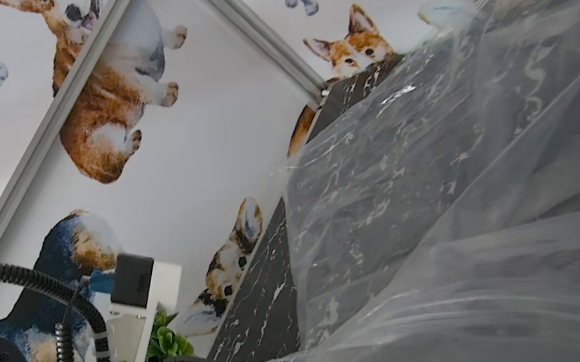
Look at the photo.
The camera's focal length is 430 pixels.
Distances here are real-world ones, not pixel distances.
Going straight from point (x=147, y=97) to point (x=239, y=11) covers 9.5 inches.
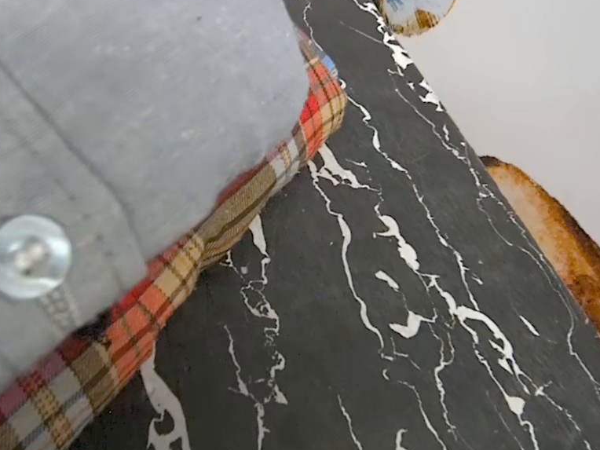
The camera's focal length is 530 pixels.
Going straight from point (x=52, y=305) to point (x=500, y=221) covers 9.8 inches.
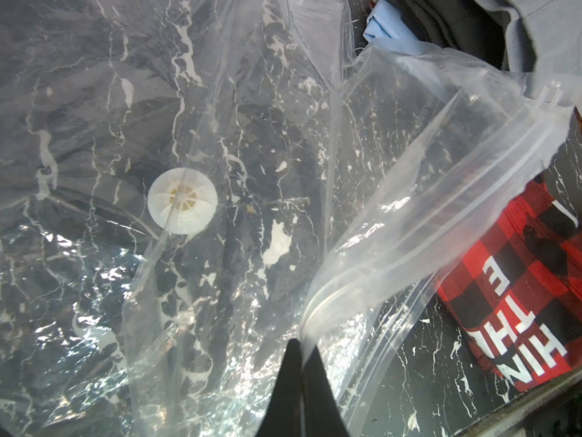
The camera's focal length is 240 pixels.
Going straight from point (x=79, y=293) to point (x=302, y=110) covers 9.6 inches.
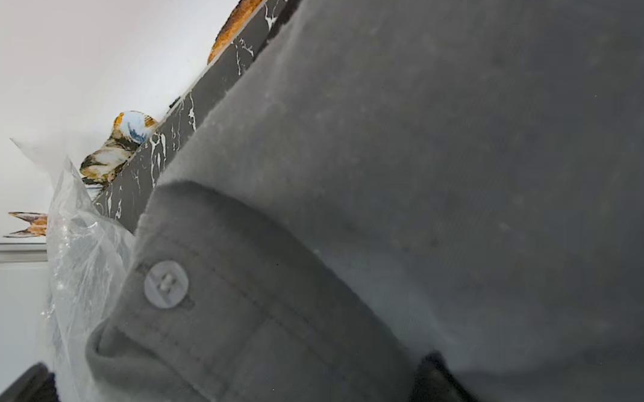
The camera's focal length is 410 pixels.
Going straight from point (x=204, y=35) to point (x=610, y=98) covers 13.7 inches.
